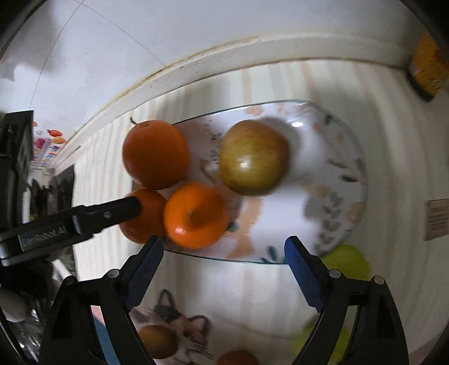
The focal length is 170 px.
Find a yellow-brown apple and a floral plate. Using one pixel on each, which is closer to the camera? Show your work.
Yellow-brown apple: at (254, 157), depth ≈ 12.3 cm
Floral plate: at (337, 180), depth ≈ 14.4 cm
Comparison: 12.3 < 14.4
Closer: yellow-brown apple
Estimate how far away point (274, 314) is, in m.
0.161
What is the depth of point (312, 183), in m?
0.158
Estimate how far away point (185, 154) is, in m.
0.181
